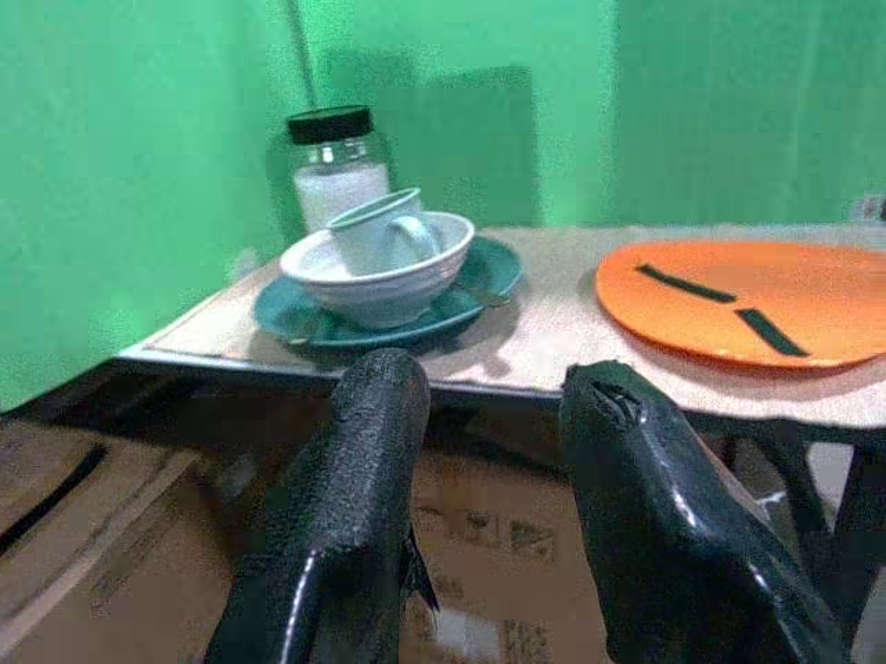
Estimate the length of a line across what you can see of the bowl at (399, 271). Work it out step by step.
Real size ≈ 12.1 cm
Opposite edges: (303, 288), (463, 260)
Apparent size = √((463 − 303)² + (288 − 260)²) = 162 px
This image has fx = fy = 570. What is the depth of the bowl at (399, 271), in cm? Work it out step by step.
Distance from the camera = focal length × real size ÷ apparent size = 570 × 12.1 ÷ 162 = 42.6 cm
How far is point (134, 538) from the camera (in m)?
0.572
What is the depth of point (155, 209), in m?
0.529
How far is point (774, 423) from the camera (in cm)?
31.4
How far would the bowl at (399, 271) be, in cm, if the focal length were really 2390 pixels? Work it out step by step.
Distance from the camera = focal length × real size ÷ apparent size = 2390 × 12.1 ÷ 162 = 178.5 cm
